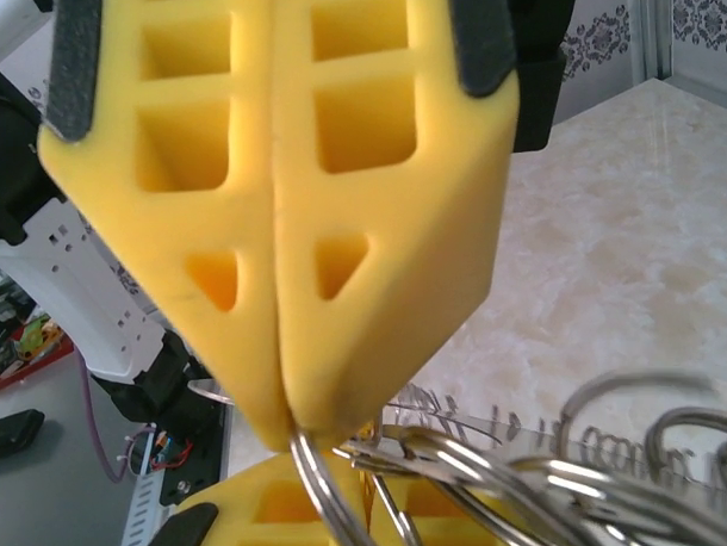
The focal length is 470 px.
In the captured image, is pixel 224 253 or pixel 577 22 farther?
pixel 577 22

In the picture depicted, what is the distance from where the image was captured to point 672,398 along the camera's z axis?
366 mm

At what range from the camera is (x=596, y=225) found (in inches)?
20.89

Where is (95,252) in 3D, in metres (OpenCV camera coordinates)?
(-0.226, -0.018, 0.396)

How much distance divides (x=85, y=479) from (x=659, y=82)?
3.143 feet

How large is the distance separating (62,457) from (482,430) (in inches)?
23.19

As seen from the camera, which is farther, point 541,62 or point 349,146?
point 541,62

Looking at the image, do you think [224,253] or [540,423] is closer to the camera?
[224,253]

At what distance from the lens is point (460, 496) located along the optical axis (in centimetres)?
7.0

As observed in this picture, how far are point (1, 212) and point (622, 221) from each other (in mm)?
569

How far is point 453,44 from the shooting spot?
0.05 meters

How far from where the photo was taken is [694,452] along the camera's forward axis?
334 millimetres

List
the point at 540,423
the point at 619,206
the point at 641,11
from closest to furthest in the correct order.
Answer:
1. the point at 540,423
2. the point at 619,206
3. the point at 641,11

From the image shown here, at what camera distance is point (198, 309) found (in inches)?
1.74

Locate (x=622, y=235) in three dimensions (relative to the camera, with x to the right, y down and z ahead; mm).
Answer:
(282, -41, 505)

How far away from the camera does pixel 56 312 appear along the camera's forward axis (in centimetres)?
39.6

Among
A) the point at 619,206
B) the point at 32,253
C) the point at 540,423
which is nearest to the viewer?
the point at 32,253

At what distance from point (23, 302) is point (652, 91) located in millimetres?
1402

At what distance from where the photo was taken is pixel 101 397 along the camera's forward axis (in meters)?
0.71

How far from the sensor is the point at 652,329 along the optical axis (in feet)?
1.36

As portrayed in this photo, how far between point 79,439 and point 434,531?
757mm

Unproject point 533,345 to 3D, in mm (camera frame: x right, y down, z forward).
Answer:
(166, 71, 457)
